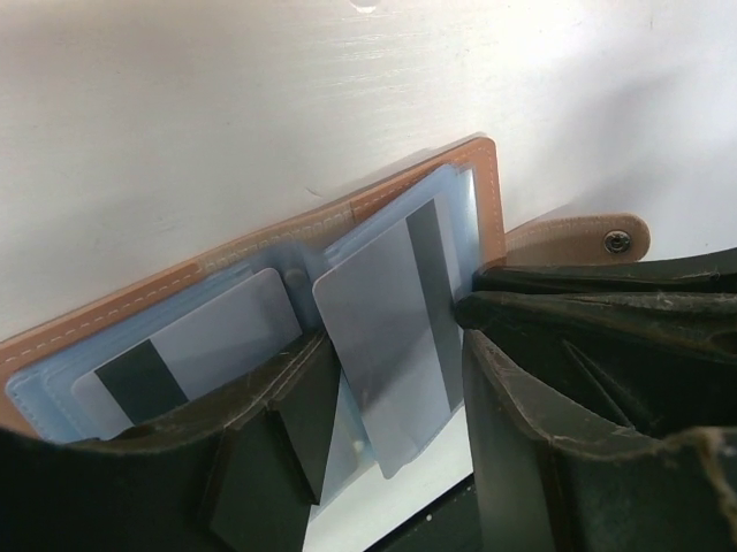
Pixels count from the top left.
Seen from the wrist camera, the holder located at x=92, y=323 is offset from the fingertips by 69 millimetres left.
